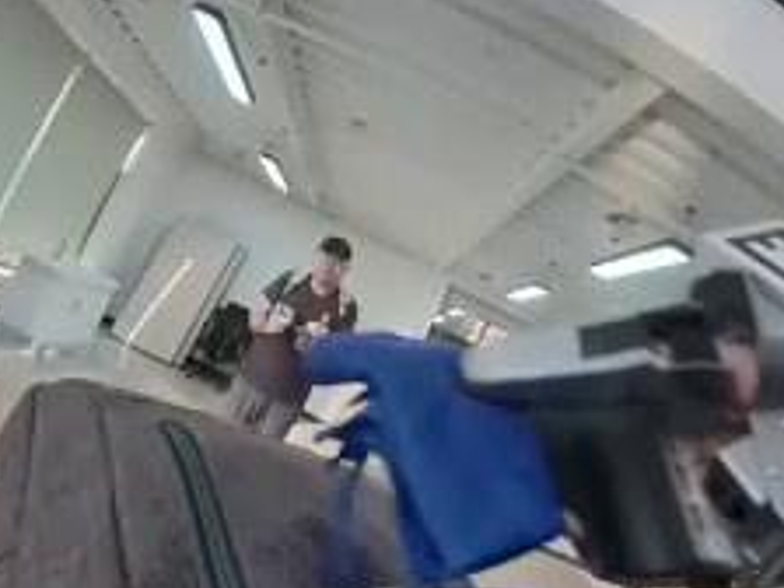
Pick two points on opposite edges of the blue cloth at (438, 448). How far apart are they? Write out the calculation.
Real size: about 10.2 cm
Edge pixels: (394, 336), (484, 564)
Apparent size = sqrt((484 - 394)^2 + (564 - 336)^2) = 245 px
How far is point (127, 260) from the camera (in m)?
4.746
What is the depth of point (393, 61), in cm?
298.3
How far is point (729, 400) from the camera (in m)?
0.190
